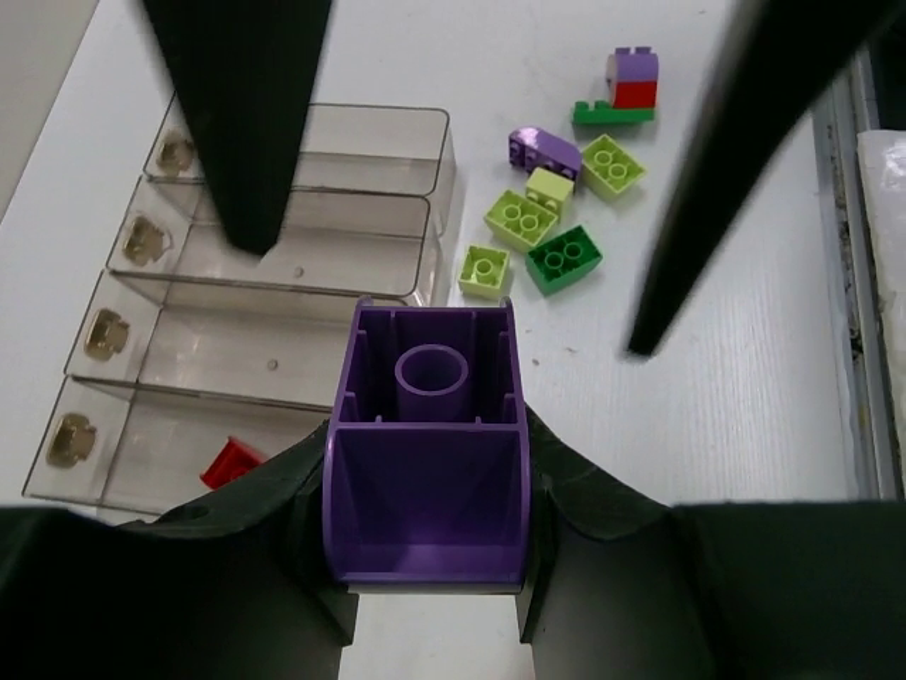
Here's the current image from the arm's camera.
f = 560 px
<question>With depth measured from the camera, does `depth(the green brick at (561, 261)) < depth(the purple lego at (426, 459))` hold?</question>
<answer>no</answer>
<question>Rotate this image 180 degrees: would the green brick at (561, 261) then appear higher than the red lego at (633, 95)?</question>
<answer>yes</answer>
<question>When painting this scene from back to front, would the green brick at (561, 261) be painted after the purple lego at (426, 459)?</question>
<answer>no</answer>
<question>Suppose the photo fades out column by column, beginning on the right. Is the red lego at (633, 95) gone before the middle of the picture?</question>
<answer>yes</answer>
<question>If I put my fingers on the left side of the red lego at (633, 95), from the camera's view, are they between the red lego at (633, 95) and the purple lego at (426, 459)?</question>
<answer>yes</answer>
